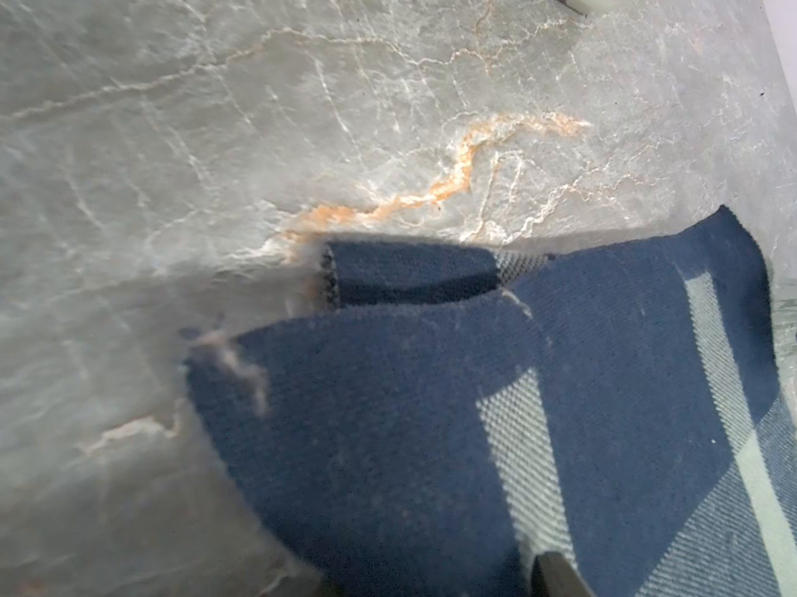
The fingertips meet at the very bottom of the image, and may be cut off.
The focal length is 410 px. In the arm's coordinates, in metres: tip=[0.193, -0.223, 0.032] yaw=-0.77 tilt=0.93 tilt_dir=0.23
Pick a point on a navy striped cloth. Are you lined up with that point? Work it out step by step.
Navy striped cloth: pixel (600, 435)
Where the gripper would land, going straight down: (441, 573)
Error right in the picture ≈ 0.068 m
Error up in the picture ≈ 0.032 m
Picture right, in the arm's axes = (cos(yaw), sin(yaw)) = (cos(-0.77), sin(-0.77)) = (0.718, -0.696)
Picture up, in the arm's axes = (-sin(yaw), cos(yaw)) = (0.696, 0.718)
Move = error right × picture right + error up × picture up = 0.068 × (0.718, -0.696) + 0.032 × (0.696, 0.718) = (0.071, -0.024) m
Target = tip + move = (0.193, -0.223) + (0.071, -0.024) = (0.264, -0.247) m
Distance to move = √(0.071² + (-0.024)²) = 0.075 m
Lined up (within 0.02 m)? 0.075 ≥ 0.02, so no
